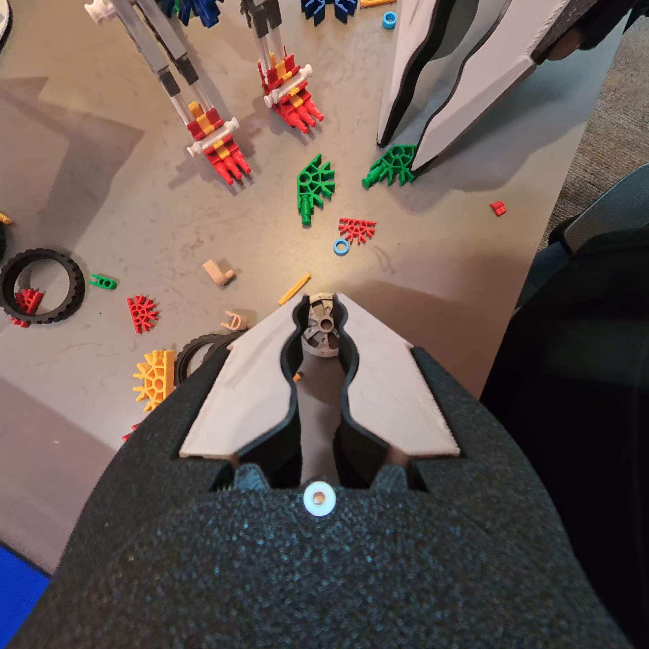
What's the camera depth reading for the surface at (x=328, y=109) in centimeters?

17.8

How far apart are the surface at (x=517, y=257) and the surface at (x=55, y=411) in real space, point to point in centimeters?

29.6

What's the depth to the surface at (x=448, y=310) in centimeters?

16.8

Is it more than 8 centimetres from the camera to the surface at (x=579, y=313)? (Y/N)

Y

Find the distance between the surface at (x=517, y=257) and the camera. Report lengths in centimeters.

17.0

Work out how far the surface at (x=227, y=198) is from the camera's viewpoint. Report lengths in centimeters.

17.3

